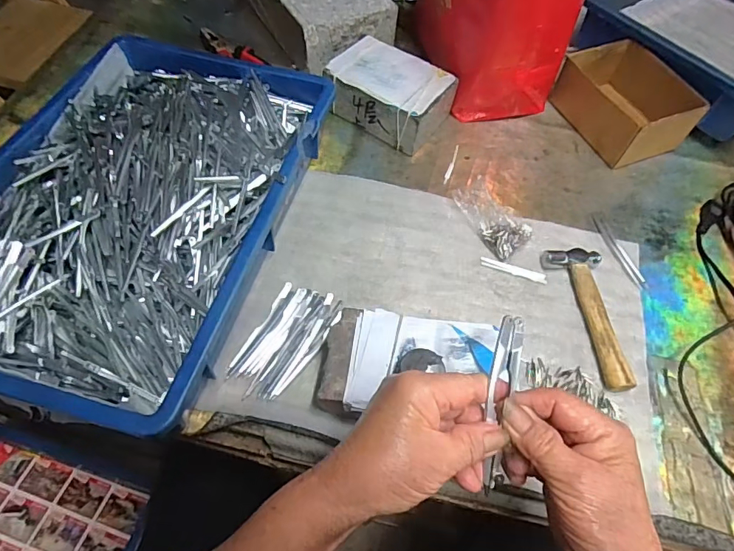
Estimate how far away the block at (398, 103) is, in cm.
60.3
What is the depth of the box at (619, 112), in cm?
61.8
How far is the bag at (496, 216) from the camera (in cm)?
52.6
